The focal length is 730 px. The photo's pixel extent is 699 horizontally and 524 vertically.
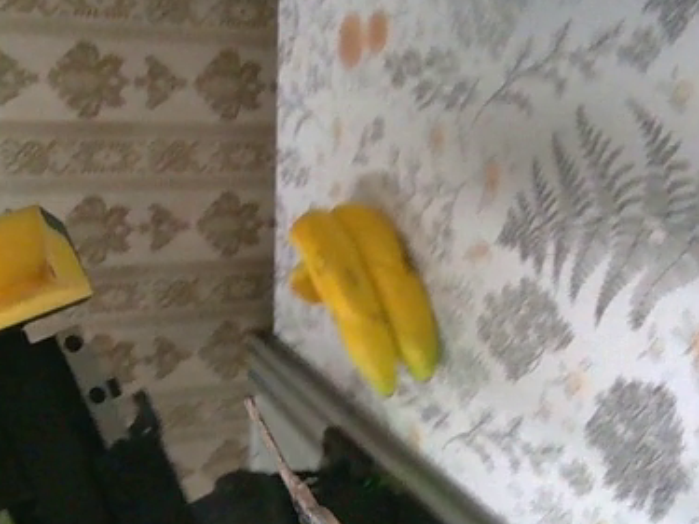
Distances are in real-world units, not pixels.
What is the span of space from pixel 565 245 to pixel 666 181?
0.213 ft

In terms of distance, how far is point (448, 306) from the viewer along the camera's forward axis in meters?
0.452

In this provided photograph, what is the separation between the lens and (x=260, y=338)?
792 millimetres

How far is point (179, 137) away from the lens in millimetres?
731

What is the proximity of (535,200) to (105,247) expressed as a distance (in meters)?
0.483

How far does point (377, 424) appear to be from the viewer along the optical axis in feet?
1.811

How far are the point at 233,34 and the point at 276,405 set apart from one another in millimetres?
375

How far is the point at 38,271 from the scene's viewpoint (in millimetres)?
182

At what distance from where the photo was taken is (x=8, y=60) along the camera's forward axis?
649 mm

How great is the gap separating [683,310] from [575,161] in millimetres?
90

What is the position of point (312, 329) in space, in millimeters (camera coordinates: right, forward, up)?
(-34, 648, -60)

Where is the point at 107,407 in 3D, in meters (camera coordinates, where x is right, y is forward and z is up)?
(-0.083, 0.246, -0.050)

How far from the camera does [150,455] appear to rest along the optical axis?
0.802 ft

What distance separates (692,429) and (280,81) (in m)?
0.484

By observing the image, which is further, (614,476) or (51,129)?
(51,129)

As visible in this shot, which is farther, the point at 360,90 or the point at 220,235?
the point at 220,235

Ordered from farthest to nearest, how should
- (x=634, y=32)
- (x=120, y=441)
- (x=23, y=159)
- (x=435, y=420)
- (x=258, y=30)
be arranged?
(x=258, y=30)
(x=23, y=159)
(x=435, y=420)
(x=634, y=32)
(x=120, y=441)

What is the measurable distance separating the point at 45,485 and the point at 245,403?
0.607 meters

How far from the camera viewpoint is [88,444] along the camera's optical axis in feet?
0.780

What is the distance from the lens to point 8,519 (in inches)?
8.79

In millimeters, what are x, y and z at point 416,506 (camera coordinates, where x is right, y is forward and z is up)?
(46, 493, -168)

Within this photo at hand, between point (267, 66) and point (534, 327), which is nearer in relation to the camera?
point (534, 327)

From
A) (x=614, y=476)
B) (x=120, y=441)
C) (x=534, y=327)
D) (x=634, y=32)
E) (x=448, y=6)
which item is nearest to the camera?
(x=120, y=441)
